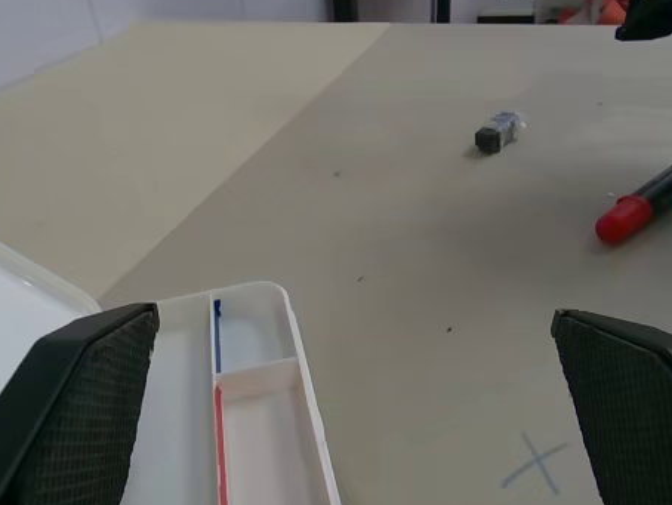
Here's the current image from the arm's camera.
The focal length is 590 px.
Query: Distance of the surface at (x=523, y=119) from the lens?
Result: Around 450 mm.
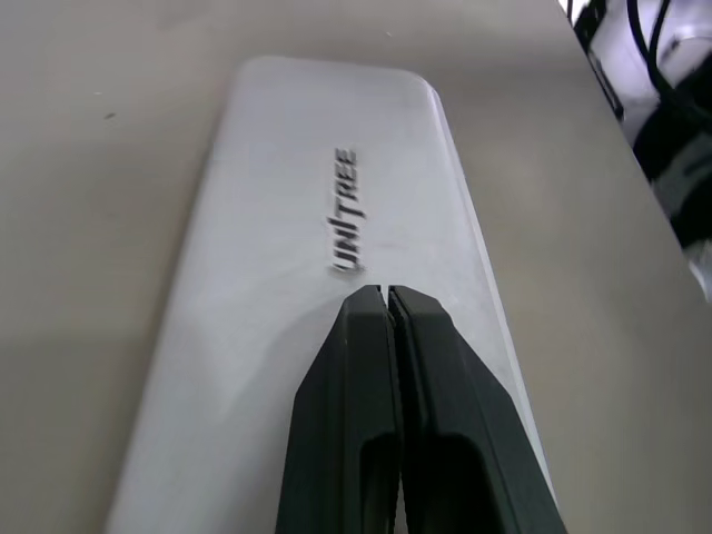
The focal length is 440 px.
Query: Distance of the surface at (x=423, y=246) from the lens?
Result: Around 122 mm.
